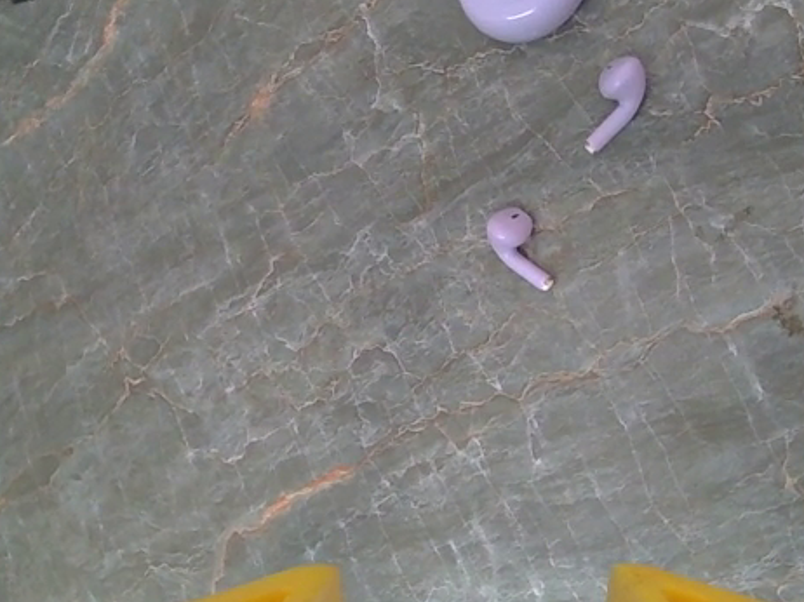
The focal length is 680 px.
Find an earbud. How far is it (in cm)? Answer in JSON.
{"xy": [625, 75], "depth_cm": 22.4}
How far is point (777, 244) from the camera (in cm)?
21.4
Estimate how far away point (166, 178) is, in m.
0.327
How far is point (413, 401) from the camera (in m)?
0.268
